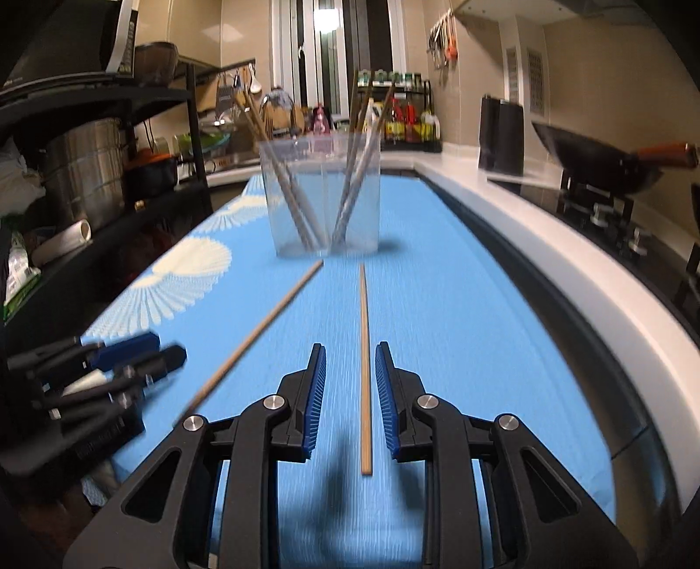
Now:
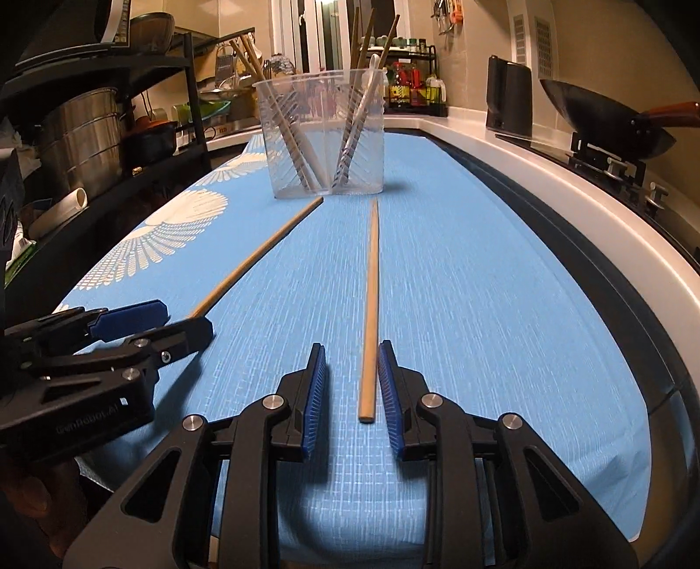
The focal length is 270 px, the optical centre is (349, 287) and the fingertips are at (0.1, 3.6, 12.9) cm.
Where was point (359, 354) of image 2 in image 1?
[357, 423]
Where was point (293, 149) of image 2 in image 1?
[294, 210]
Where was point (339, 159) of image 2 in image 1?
[337, 219]
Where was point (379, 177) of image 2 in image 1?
[374, 233]
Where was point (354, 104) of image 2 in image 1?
[351, 169]
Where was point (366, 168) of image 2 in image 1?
[362, 224]
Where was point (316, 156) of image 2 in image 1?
[316, 216]
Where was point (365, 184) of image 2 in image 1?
[362, 242]
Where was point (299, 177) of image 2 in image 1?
[300, 236]
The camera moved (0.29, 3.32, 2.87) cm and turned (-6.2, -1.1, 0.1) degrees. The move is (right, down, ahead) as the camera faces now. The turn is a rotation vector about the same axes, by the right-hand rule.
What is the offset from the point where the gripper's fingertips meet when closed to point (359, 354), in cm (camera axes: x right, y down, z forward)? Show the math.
In image 1: (357, 423)
Lens distortion: too large to triangulate
Estimated depth ≈ 13.1 cm
Right of the camera = (x − centre x) × depth / focal length = (359 − 349) × 13.1 / 270 = 0.5 cm
Down from the camera = (y − centre y) × depth / focal length = (354 − 287) × 13.1 / 270 = 3.3 cm
From the fingertips = (right, down, depth) − fingertips = (0.5, 3.3, 13.1) − (0.1, 3.6, 12.9) = (0.4, -0.3, 0.2) cm
Would the fingertips close on that exact spot? yes
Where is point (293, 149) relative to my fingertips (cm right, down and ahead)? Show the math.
In image 1: (294, 210)
Lens distortion: too large to triangulate
Estimated depth ≈ 28.6 cm
Right of the camera ≈ -6.7 cm
Down from the camera ≈ -16.4 cm
From the fingertips = (right, down, depth) − fingertips = (-6.7, -16.4, 28.6) − (0.1, 3.6, 12.9) = (-6.8, -20.0, 15.7) cm
Would the fingertips close on that exact spot? no
